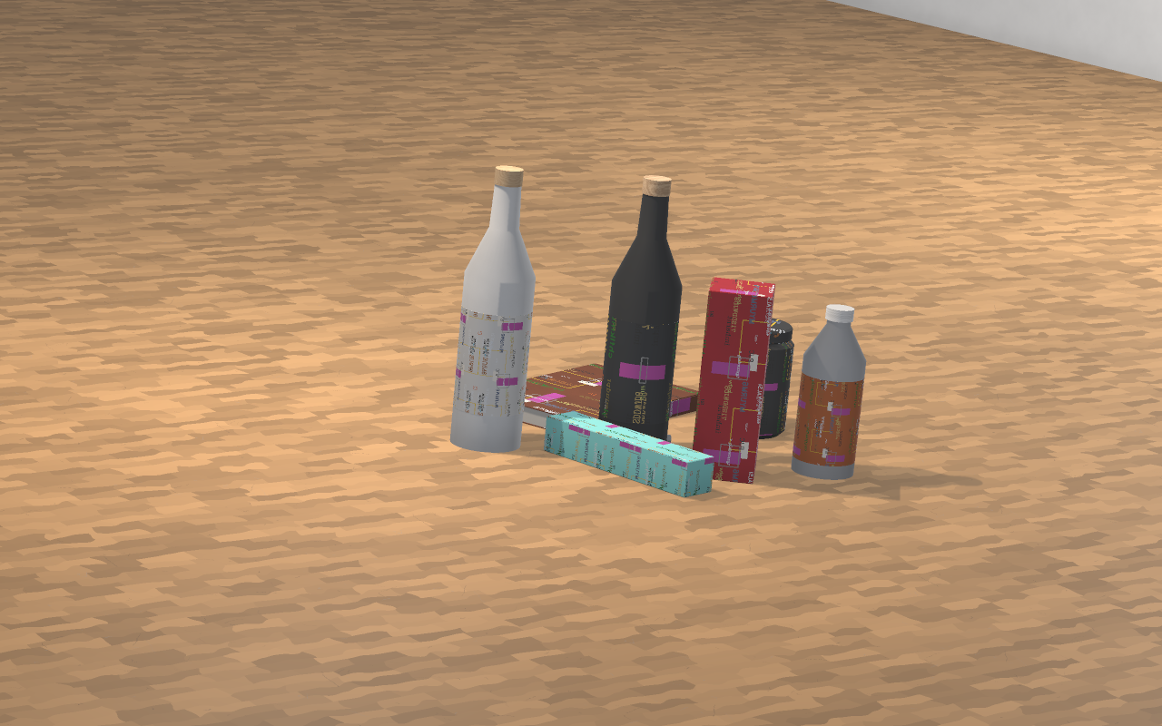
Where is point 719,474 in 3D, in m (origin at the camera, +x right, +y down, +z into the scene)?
(0.146, 0.118, 3.713)

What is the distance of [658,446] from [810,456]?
0.183 metres

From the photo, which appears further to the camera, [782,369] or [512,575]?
[782,369]

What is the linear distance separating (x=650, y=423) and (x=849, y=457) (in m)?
0.217

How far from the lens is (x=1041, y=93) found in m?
6.549

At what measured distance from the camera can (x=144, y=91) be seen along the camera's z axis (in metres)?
5.691

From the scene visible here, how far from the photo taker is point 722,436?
3704 millimetres

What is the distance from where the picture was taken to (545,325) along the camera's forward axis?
4.339 metres

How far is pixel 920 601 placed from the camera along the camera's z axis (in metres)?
3.362

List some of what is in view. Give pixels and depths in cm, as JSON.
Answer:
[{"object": "box", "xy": [733, 376], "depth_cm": 368.8}]

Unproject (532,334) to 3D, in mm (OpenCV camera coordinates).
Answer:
(-59, -35, 4286)

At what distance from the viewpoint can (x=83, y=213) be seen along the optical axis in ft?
15.510

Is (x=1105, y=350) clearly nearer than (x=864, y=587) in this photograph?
No

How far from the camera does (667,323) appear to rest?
3.737 m

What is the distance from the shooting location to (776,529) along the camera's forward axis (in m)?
3.555

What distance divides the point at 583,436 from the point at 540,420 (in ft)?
0.467

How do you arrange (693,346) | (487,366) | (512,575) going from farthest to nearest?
(693,346)
(487,366)
(512,575)

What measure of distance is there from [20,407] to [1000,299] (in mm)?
1534
